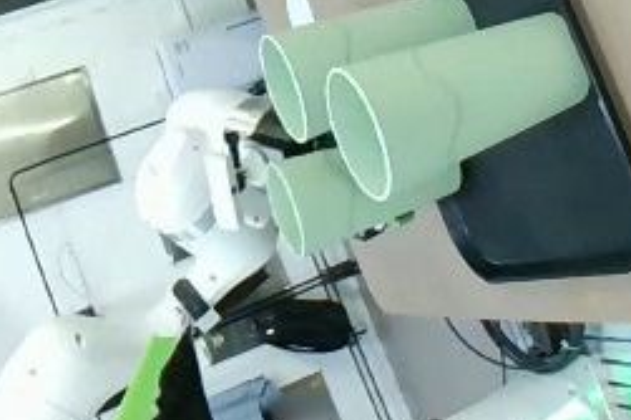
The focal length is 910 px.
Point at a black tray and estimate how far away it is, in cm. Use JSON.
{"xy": [554, 202], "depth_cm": 69.7}
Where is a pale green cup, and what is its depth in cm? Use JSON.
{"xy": [418, 111], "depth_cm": 53.3}
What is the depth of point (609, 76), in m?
0.58
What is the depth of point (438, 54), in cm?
56.1
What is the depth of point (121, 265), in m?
4.10
